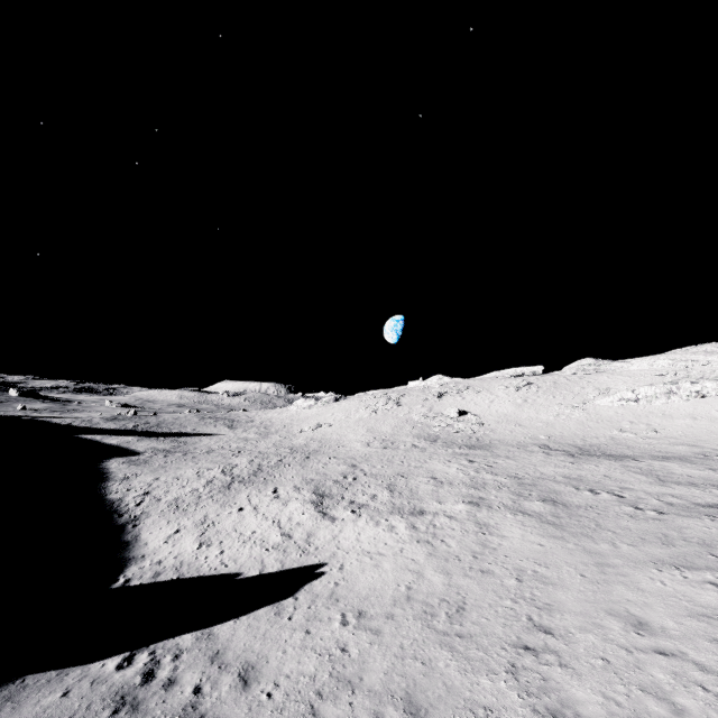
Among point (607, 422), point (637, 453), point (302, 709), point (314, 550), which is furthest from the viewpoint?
point (607, 422)

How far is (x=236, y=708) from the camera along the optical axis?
7.66m

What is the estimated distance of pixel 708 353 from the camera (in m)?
53.2

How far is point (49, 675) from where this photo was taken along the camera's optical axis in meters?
9.30

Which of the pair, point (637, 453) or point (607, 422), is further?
point (607, 422)

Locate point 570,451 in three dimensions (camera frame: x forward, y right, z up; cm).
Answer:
(3250, 1914, -838)

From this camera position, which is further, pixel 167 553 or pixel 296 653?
pixel 167 553

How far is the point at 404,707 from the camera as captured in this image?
7078mm

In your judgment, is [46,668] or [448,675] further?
[46,668]

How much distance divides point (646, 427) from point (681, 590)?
112 feet

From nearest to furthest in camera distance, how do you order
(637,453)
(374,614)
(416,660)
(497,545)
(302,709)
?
(302,709) < (416,660) < (374,614) < (497,545) < (637,453)

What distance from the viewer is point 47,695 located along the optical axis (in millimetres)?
8539

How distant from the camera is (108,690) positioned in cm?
861

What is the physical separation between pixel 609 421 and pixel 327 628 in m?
41.9

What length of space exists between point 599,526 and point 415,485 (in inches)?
467

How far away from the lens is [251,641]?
1029 cm

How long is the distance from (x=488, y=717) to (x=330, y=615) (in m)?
5.86

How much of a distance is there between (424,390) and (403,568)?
52500 millimetres

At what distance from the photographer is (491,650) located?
8531 mm

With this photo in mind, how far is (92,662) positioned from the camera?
9.91 m

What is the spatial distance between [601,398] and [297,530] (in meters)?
43.1

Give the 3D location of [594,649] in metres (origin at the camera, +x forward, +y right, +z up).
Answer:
(8.02, 5.25, -6.48)

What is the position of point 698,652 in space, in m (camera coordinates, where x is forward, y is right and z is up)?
(7.46, 7.05, -6.09)
